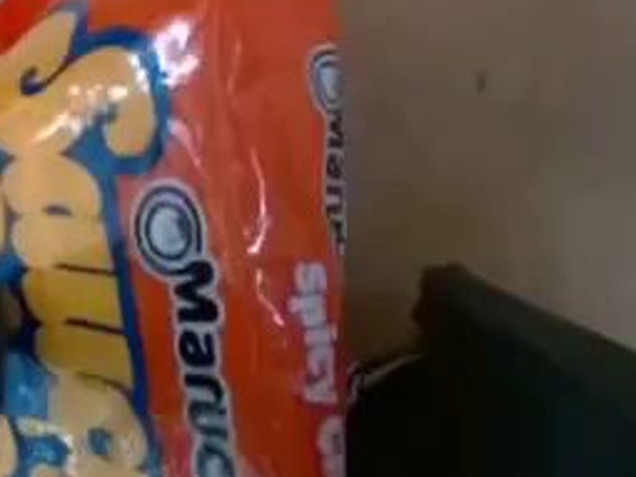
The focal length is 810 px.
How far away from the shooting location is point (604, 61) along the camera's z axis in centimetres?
12.2

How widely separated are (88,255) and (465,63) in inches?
2.55

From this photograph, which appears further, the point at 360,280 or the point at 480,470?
the point at 360,280

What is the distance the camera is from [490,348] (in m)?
0.096

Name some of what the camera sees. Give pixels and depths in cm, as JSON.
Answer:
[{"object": "red packet", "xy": [128, 275], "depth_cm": 9.1}]

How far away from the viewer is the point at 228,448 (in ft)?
0.310

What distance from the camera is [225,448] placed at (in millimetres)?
95

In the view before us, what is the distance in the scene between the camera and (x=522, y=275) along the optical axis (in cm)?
13.9

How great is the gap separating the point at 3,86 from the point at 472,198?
0.075 meters

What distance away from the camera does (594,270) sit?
136 millimetres

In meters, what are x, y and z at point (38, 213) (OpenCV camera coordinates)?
(-0.032, -0.003, 0.091)

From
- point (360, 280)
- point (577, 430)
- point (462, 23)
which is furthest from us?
point (360, 280)

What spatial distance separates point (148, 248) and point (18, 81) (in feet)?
0.085

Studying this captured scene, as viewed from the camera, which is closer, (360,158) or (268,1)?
(268,1)

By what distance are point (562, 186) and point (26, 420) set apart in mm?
84

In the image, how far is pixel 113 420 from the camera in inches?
3.76

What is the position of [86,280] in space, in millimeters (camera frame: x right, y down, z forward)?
(-27, 5, 92)

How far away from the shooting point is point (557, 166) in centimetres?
13.0
